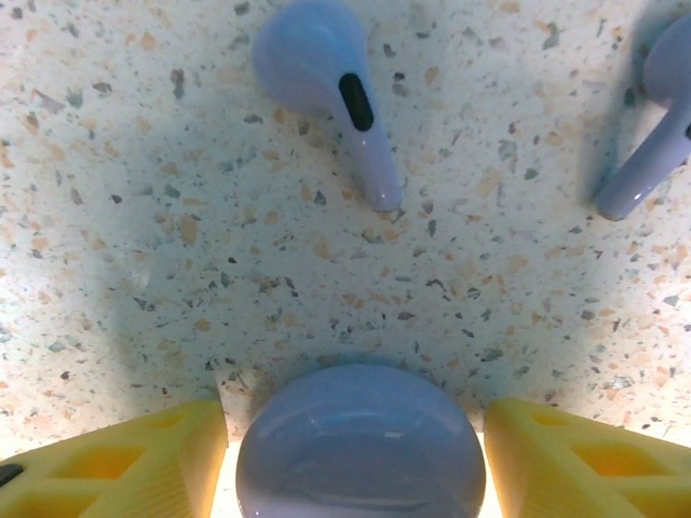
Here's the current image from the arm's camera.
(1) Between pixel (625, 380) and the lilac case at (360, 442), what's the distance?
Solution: About 6.1 cm
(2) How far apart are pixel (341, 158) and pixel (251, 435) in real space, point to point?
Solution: About 5.3 cm
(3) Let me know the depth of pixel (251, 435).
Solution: About 7.8 cm
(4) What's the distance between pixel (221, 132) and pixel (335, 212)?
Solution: About 2.3 cm
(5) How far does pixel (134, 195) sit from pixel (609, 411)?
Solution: About 10.8 cm
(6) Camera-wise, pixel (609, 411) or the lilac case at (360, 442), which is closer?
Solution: The lilac case at (360, 442)
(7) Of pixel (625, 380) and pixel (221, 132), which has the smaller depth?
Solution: Pixel (221, 132)
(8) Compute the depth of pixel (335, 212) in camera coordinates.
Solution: About 7.5 cm
